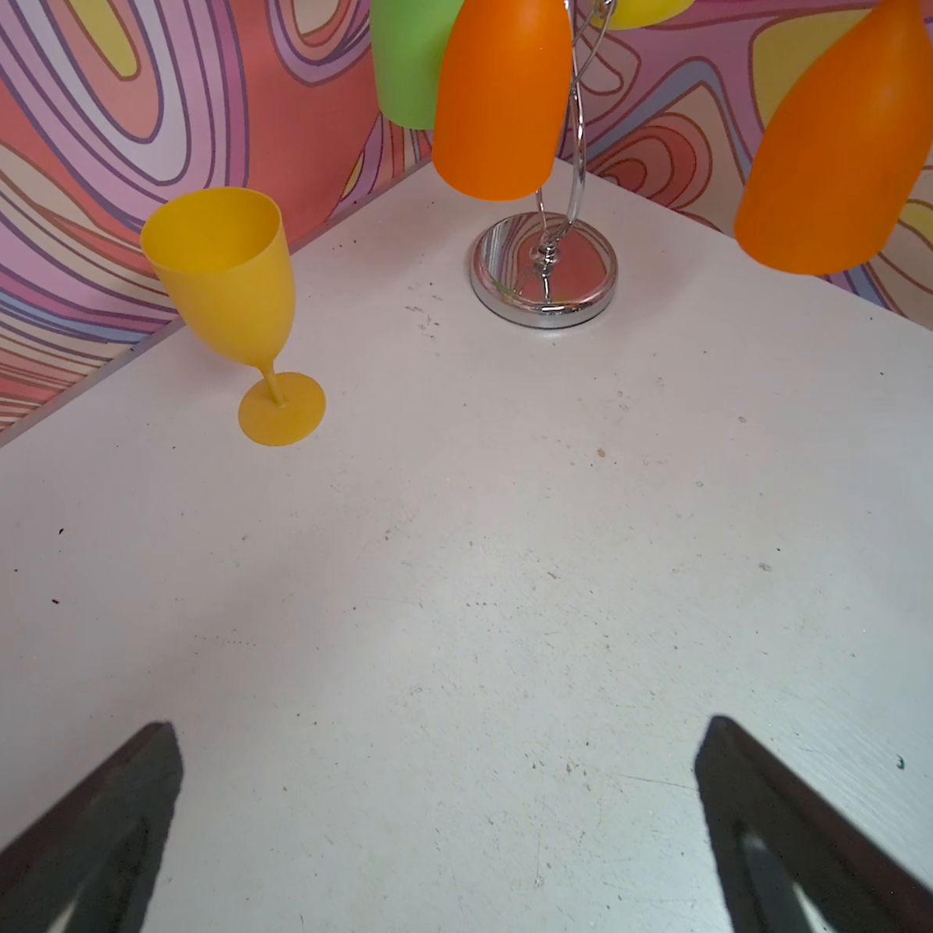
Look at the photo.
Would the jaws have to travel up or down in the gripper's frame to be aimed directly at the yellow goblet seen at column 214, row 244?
up
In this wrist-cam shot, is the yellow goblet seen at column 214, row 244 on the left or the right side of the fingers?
left
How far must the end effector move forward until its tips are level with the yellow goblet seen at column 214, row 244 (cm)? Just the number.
31.8
